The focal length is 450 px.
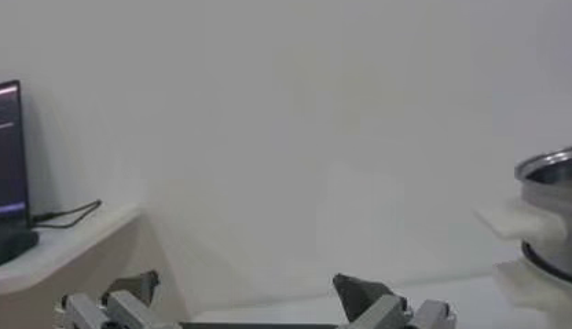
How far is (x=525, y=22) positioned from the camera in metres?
0.721

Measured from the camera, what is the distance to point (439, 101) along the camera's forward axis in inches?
29.05

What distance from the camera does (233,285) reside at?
784mm

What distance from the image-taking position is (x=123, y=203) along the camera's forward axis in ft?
2.560

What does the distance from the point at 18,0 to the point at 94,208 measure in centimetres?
39.6

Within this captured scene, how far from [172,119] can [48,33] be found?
27.3 centimetres

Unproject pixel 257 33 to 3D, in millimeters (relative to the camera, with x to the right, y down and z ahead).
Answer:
(-48, -212, 740)

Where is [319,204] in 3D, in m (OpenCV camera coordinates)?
(0.053, 0.066, 0.762)

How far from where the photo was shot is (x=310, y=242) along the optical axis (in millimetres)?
769

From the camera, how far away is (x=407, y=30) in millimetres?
729

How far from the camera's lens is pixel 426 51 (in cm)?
73.1

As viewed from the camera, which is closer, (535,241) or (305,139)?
(535,241)

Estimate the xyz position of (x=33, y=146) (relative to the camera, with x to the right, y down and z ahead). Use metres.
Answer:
(-0.464, -0.033, 0.781)

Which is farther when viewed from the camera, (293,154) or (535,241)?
(293,154)

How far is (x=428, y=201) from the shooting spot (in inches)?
29.65

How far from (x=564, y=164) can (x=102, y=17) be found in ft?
2.294

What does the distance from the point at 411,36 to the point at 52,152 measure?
2.109 feet

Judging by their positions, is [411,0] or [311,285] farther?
[311,285]

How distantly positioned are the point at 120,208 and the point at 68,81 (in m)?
0.247

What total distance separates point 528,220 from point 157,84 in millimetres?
583

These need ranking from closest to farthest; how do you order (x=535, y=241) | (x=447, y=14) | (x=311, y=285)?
(x=535, y=241) → (x=447, y=14) → (x=311, y=285)

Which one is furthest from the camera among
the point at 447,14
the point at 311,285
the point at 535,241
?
the point at 311,285

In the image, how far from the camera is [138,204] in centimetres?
77.9
